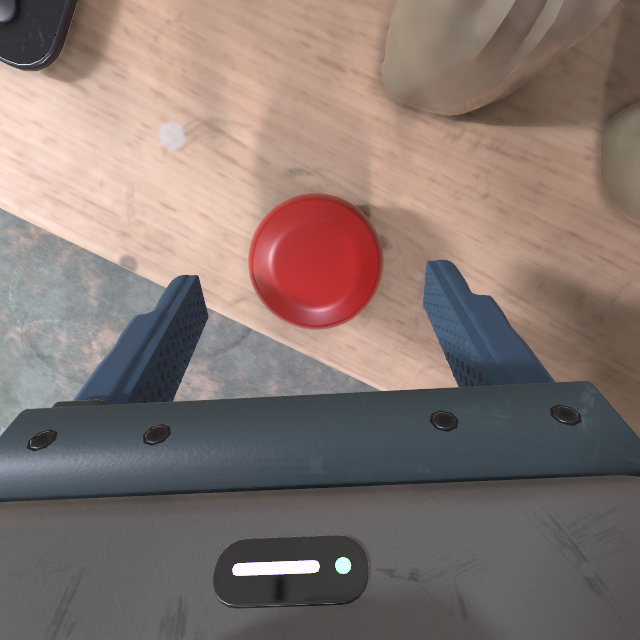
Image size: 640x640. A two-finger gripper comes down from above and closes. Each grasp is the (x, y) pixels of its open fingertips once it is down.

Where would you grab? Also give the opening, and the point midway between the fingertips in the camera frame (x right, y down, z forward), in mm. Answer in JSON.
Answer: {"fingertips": [[237, 234], [395, 286]], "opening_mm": 84, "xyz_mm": [-2, -30, 205]}

